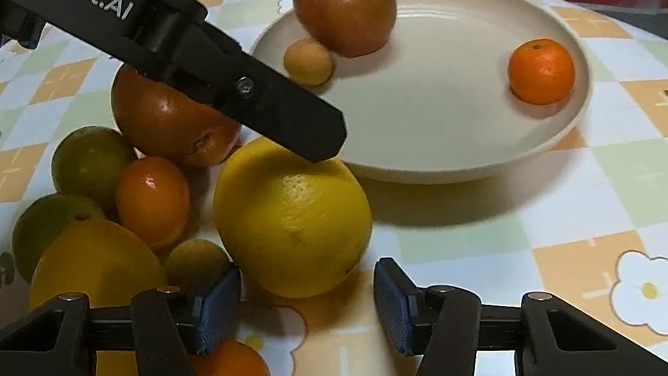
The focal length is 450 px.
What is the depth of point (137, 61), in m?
0.084
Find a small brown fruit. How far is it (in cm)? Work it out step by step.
Location: (308, 61)
Opposite edges: (288, 47), (330, 81)
Size in pixels = √((330 - 288)² + (81 - 47)²) = 54 px
Real size ≈ 3.1 cm
Depth = focal length × real size / size in pixels = 450 × 3.1 / 54 = 25.8 cm
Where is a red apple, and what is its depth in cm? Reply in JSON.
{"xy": [345, 6], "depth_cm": 24.1}
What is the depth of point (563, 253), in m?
0.162
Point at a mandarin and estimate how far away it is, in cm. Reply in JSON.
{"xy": [542, 72], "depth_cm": 20.4}
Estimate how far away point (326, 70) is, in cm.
25.2
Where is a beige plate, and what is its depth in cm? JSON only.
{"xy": [448, 129], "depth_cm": 22.1}
